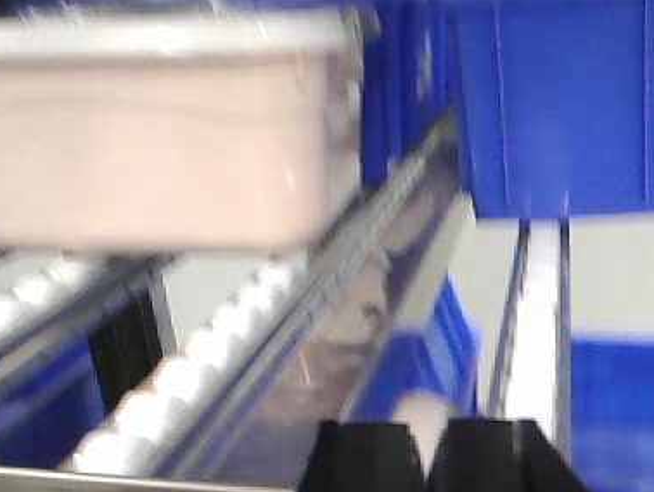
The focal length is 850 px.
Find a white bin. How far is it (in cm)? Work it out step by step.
Position in the image: (156, 130)
Edge pixels: (113, 17), (118, 251)
Span in pixels = sqrt((118 - 113)^2 + (251 - 17)^2) = 234 px
Actual span ≈ 15.4 cm
Distance = focal length * actual span / span in pixels = 850 * 15.4 / 234 = 55.9 cm
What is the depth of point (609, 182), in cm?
60.9
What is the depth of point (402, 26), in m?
0.714
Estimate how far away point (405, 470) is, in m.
0.102
